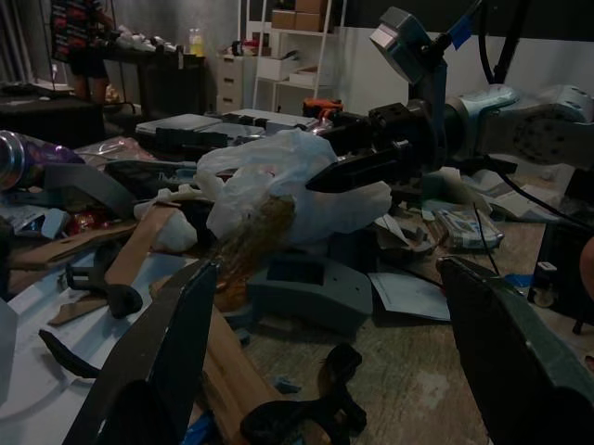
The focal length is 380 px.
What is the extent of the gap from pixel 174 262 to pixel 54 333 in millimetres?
111

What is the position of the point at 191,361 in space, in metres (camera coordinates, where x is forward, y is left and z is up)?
(0.083, 0.025, -0.031)

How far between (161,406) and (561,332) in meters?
0.357

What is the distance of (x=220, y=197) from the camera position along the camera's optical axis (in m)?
0.317

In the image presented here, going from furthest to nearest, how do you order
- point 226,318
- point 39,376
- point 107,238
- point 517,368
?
point 107,238 → point 226,318 → point 39,376 → point 517,368

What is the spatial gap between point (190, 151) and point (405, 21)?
1.361ft

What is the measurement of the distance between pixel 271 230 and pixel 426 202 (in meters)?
0.309

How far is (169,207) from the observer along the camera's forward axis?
1.202ft

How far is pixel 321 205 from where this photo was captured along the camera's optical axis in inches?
13.02

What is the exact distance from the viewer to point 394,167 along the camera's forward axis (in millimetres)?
316

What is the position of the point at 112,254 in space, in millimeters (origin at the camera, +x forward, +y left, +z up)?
(332, 169, -30)

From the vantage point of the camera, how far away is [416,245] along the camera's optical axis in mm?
427

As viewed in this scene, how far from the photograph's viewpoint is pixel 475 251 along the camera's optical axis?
44.4cm

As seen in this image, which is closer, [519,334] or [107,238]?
[519,334]

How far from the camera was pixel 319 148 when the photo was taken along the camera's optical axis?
0.321 m

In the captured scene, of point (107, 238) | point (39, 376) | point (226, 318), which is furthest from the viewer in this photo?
point (107, 238)

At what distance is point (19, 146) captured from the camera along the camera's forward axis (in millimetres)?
398

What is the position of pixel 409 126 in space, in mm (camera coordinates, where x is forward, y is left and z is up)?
(317, -90, 79)

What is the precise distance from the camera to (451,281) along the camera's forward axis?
0.103m

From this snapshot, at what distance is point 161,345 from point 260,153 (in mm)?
276

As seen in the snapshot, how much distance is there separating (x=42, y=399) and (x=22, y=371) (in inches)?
1.02

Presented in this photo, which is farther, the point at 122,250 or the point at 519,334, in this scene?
the point at 122,250
